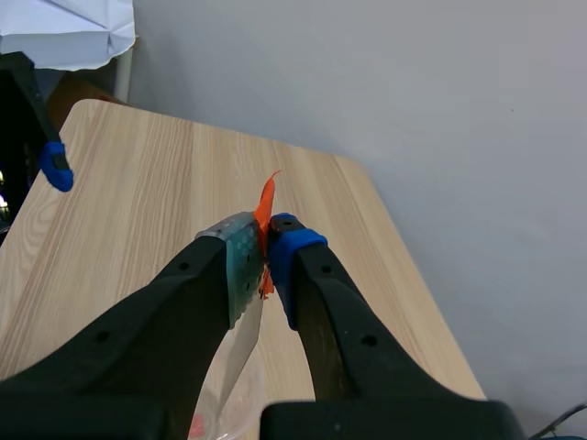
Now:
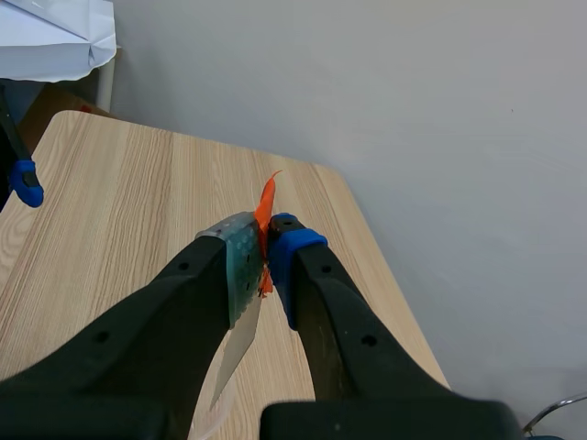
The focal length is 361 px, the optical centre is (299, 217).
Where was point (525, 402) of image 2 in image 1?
[547, 402]
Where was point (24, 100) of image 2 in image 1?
[44, 89]
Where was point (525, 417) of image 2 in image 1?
[548, 417]
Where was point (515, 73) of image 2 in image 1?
[549, 60]
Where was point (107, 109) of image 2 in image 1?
[125, 99]
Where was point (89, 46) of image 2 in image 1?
[108, 34]
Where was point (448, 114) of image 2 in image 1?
[475, 103]
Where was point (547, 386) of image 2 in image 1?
[571, 386]
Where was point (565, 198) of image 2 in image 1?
out of view
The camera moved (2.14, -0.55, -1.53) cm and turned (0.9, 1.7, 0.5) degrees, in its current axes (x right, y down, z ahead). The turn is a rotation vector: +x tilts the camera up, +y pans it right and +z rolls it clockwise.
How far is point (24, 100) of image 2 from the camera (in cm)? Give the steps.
Match in image 1: (44, 89)
Lens distortion: too large to triangulate
Depth by eye: about 92.6 cm
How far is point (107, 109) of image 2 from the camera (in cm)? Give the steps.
Match in image 1: (125, 99)
Lens distortion: small
With the camera's turn undone = (125, 99) rotated by (-0.9, -1.7, -0.5) degrees = (112, 105)
Shift in x = 112 - 107 = 5 px, too small to triangulate
Depth by eye: about 98.6 cm
